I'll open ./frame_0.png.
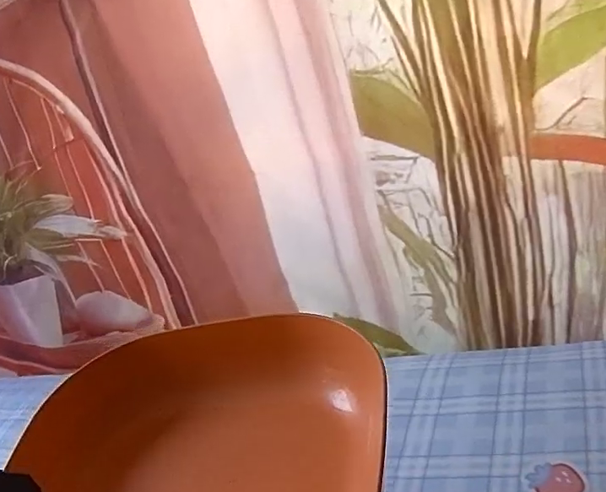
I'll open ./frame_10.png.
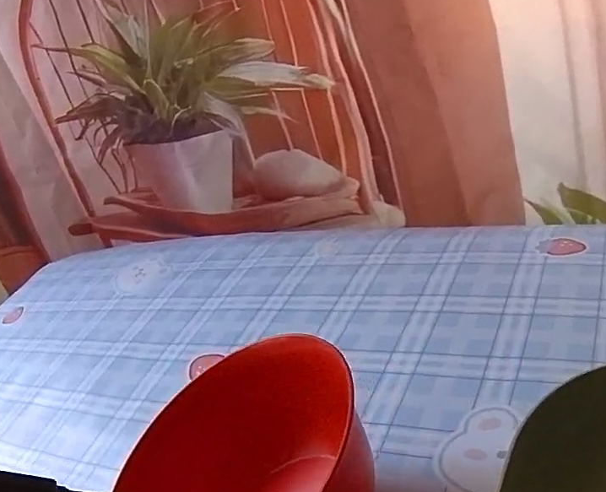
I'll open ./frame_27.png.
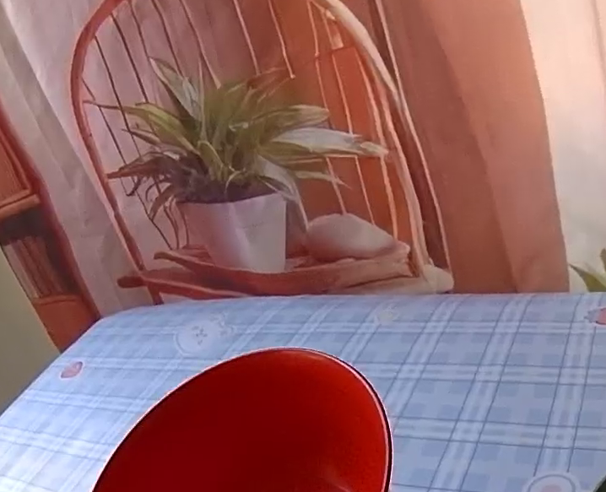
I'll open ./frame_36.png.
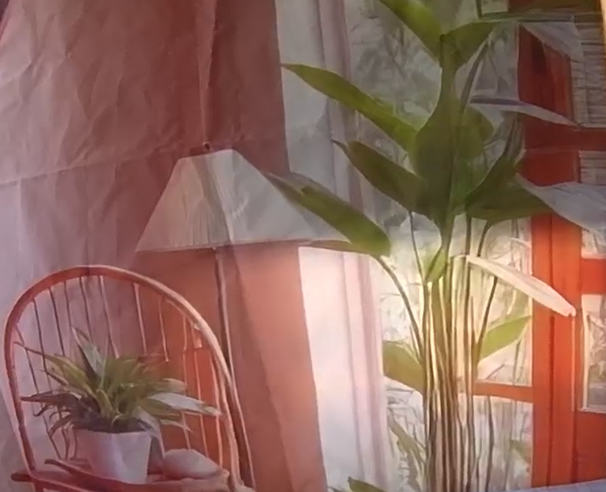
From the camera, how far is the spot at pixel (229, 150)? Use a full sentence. The camera sees the spot at pixel (229, 150) at a depth of 79 cm.
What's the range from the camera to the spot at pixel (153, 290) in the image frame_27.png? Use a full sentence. Looking through the camera, the spot at pixel (153, 290) in the image frame_27.png is about 82 cm away.
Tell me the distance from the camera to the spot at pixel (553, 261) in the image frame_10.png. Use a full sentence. Looking through the camera, the spot at pixel (553, 261) in the image frame_10.png is about 36 cm away.
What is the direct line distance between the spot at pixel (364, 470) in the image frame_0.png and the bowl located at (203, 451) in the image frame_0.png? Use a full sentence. The actual distance between the spot at pixel (364, 470) in the image frame_0.png and the bowl located at (203, 451) in the image frame_0.png is close to 6 cm.
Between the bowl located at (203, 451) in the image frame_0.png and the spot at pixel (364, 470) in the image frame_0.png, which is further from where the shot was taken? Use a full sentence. Of the two, the spot at pixel (364, 470) in the image frame_0.png and the bowl located at (203, 451) in the image frame_0.png, the farther is the bowl located at (203, 451) in the image frame_0.png.
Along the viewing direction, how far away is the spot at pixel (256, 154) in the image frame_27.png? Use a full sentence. The image puts the spot at pixel (256, 154) in the image frame_27.png at a depth of 61 cm.
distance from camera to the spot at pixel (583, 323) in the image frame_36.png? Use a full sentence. The camera depth at the spot at pixel (583, 323) in the image frame_36.png is 71 cm.
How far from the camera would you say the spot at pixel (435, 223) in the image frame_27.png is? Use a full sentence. In camera coordinates, the spot at pixel (435, 223) in the image frame_27.png has a depth of 56 cm.
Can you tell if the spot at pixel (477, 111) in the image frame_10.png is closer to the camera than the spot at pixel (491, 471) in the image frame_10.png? no
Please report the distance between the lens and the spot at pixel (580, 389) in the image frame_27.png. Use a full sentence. The z-distance from the camera to the spot at pixel (580, 389) in the image frame_27.png is 32 cm.
